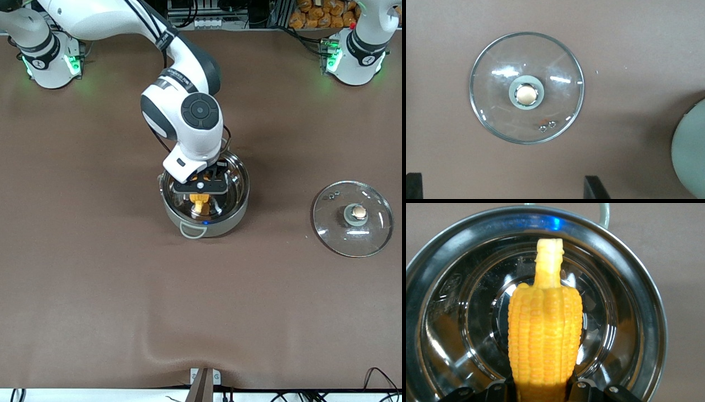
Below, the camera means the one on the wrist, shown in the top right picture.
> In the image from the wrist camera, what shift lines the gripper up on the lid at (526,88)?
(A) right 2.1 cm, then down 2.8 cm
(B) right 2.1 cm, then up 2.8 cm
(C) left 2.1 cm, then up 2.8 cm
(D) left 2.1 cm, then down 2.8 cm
B
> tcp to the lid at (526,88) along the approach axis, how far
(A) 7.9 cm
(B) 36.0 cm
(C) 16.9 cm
B
